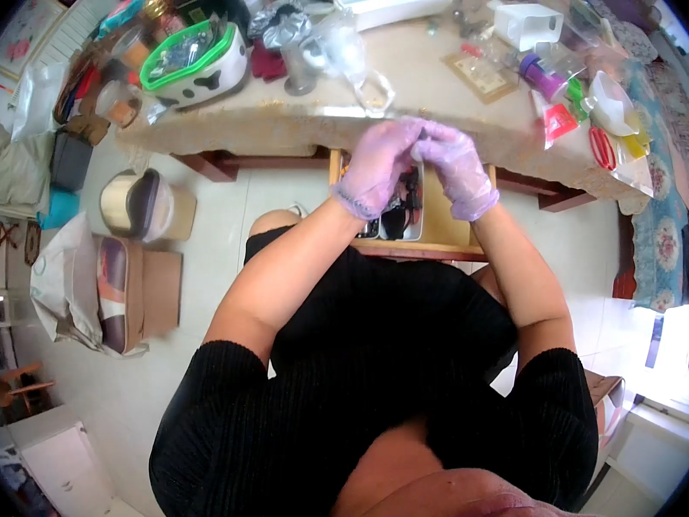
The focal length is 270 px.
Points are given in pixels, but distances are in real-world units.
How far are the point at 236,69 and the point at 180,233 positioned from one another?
0.733 meters

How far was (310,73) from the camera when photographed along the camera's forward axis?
13.56 inches

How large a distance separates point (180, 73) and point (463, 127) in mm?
448

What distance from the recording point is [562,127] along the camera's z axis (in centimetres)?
32.7

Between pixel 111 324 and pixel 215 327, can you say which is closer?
pixel 215 327

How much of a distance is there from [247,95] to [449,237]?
0.557 meters

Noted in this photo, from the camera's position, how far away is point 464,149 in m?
0.284

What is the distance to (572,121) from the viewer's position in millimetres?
329

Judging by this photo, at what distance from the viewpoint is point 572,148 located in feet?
1.118

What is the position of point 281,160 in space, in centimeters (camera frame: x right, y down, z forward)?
(-22.7, -35.2, 89.3)

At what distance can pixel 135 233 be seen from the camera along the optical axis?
57.1 cm

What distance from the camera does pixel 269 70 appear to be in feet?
1.109

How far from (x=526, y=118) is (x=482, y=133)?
3.67 inches

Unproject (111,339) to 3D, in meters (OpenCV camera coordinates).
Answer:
(-0.685, 0.244, 0.526)

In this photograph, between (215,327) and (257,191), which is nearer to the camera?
(215,327)

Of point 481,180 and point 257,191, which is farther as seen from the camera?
point 257,191

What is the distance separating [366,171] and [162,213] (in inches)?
27.13

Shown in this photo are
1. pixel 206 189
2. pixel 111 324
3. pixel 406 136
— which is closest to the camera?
pixel 406 136

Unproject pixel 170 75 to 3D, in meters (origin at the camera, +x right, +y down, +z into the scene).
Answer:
(-0.257, -0.267, 0.257)

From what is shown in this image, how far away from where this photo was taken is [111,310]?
0.524m

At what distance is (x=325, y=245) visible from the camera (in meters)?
0.312

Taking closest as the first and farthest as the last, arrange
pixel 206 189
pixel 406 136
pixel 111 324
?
pixel 406 136
pixel 111 324
pixel 206 189

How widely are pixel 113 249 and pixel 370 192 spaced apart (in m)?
0.717
